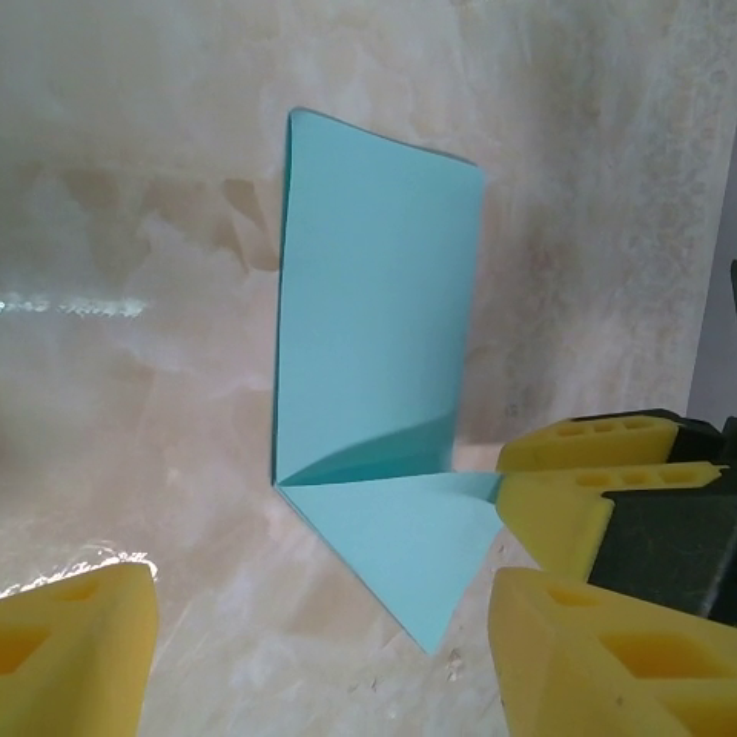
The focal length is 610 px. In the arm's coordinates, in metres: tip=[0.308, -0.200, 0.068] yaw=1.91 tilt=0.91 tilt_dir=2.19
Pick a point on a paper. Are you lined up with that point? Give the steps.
Paper: pixel (381, 214)
Spot straight below the gripper: (123, 498)
Gap right in the picture ~ 0.088 m
Gap up in the picture ~ 0.059 m
Picture right, in the arm's axes = (cos(yaw), sin(yaw)) = (cos(1.91), sin(1.91)) = (-0.333, 0.943)
Picture up, in the arm's axes = (-sin(yaw), cos(yaw)) = (-0.943, -0.333)
Move = gap right * picture right + gap up * picture up = 0.088 * (-0.333, 0.943) + 0.059 * (-0.943, -0.333) = (-0.085, 0.063) m
Goal = tip + move = (0.308, -0.200) + (-0.085, 0.063) = (0.223, -0.137) m
Distance to move = sqrt((-0.085)**2 + 0.063**2) = 0.106 m
Lined up (within 0.02 m)? 0.106 >= 0.02, so no
